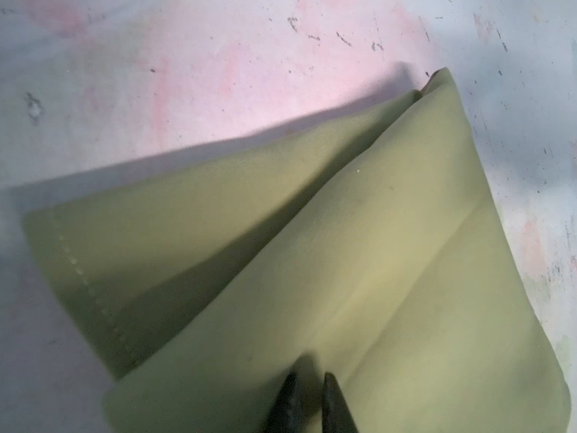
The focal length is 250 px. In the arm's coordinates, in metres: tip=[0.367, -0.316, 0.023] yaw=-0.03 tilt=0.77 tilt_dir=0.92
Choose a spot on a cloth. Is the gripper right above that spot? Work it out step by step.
Cloth: pixel (289, 222)
Where the gripper would land: (307, 382)
Gap right in the image ≈ -0.011 m
Gap up in the image ≈ 0.055 m
Image right, in the arm's axes = (cos(yaw), sin(yaw)) = (cos(-0.03), sin(-0.03)) = (1.000, -0.030)
Image up, in the arm's axes = (-sin(yaw), cos(yaw)) = (0.030, 1.000)
Move = gap right · image right + gap up · image up = -0.011 · (1.000, -0.030) + 0.055 · (0.030, 1.000) = (-0.009, 0.055) m
Target = tip + move = (0.367, -0.316) + (-0.009, 0.055) = (0.358, -0.261) m
Length of the move = √((-0.009)² + 0.055²) = 0.056 m
Lined up (within 0.02 m)? 0.056 ≥ 0.02, so no
